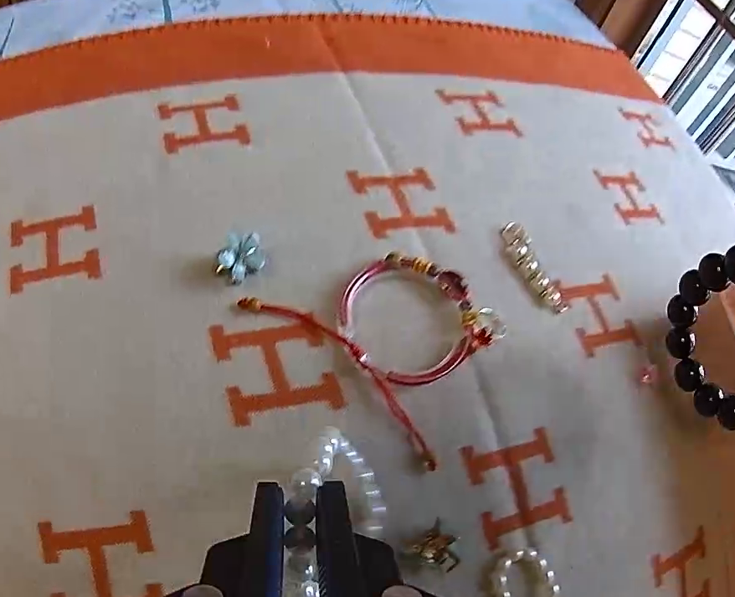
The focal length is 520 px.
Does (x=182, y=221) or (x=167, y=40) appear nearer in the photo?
(x=182, y=221)

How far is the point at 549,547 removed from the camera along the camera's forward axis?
195 millimetres

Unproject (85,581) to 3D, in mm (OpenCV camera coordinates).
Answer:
(-102, 103, 148)

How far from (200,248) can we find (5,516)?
0.14m

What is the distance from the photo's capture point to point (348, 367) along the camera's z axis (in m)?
0.21

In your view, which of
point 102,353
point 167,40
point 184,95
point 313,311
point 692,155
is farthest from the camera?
point 692,155

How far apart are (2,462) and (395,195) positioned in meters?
0.22

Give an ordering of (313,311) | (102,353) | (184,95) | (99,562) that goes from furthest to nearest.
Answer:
(184,95) > (313,311) > (102,353) > (99,562)

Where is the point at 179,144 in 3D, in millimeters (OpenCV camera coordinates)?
(-97, -85, 253)

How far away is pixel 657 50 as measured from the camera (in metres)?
0.81

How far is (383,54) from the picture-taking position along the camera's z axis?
1.082 feet

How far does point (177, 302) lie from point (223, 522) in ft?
0.31

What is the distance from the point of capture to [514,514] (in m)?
0.20

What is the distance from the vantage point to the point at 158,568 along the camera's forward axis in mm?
158

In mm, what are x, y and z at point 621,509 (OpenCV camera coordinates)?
(126, 94, 211)

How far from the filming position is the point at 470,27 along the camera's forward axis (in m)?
0.38

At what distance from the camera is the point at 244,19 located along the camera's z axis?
12.76 inches

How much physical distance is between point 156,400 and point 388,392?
0.308 feet

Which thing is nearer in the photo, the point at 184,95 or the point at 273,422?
the point at 273,422

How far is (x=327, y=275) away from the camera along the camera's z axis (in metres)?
0.23

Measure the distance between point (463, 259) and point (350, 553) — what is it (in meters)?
0.19

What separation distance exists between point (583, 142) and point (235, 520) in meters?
0.32
